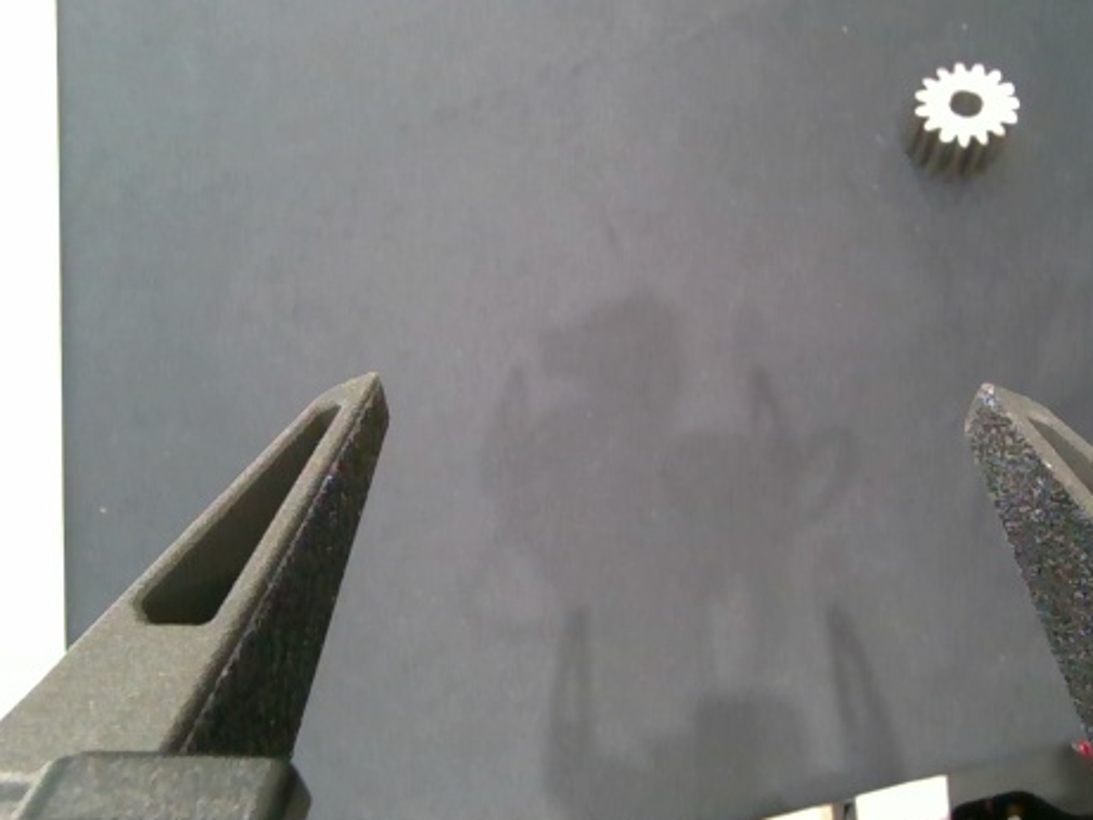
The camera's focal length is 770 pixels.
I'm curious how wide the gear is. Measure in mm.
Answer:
Roughly 42 millimetres.
